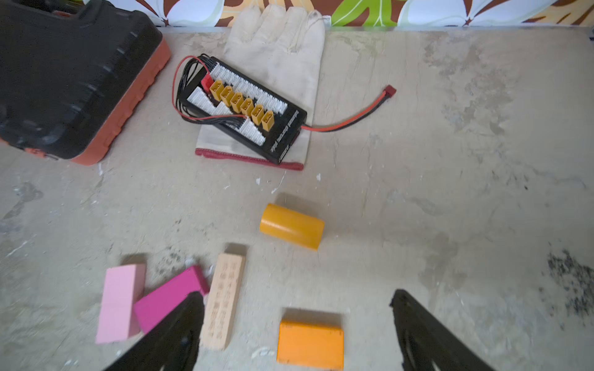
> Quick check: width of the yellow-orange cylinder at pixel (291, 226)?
About 2.9 centimeters
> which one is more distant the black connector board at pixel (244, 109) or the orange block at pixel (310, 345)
The black connector board
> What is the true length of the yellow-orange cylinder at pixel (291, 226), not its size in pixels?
About 6.1 centimeters
